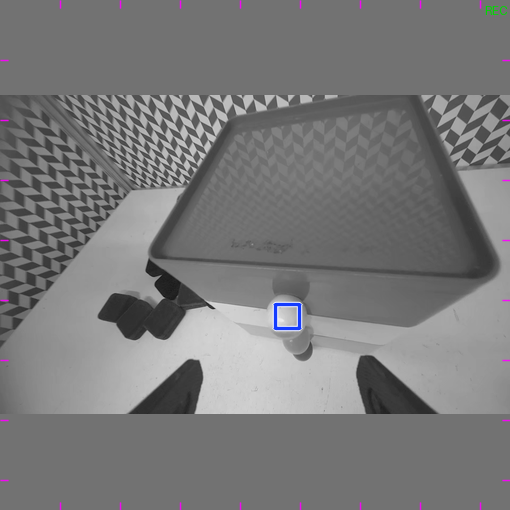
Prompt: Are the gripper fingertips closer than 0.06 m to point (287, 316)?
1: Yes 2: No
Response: 1: Yes

